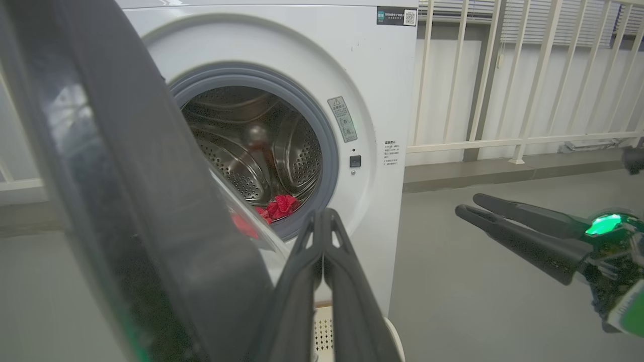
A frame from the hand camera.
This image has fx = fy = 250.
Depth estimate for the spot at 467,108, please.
Roughly 150.8 cm.
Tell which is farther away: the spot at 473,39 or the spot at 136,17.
The spot at 473,39.
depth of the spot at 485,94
Roughly 144.6 cm.
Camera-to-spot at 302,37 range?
Roughly 35.8 cm.
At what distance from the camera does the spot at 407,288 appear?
Roughly 73.1 cm.
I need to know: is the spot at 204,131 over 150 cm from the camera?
No.
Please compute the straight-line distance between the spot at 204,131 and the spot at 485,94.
Roughly 155.1 cm.
